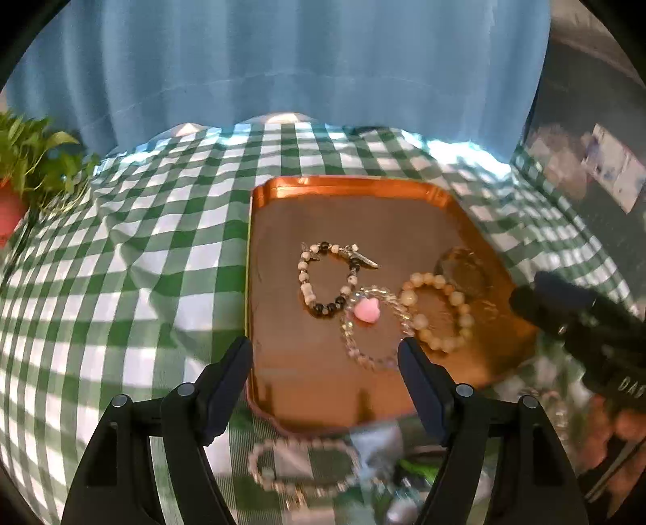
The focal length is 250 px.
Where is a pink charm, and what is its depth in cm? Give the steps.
Pixel: (366, 310)
Edges: (353, 310), (379, 310)
Apparent size = 379 - 353 = 26 px
Actual size ≈ 2.0 cm
Distance = focal length · actual size / apparent size = 250 · 2.0 / 26 = 19.2 cm
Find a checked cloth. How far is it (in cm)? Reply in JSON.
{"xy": [124, 294], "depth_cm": 17.6}
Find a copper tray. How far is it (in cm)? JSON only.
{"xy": [303, 383], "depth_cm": 15.2}
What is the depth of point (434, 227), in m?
0.266
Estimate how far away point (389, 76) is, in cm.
30.7
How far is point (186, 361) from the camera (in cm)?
14.8
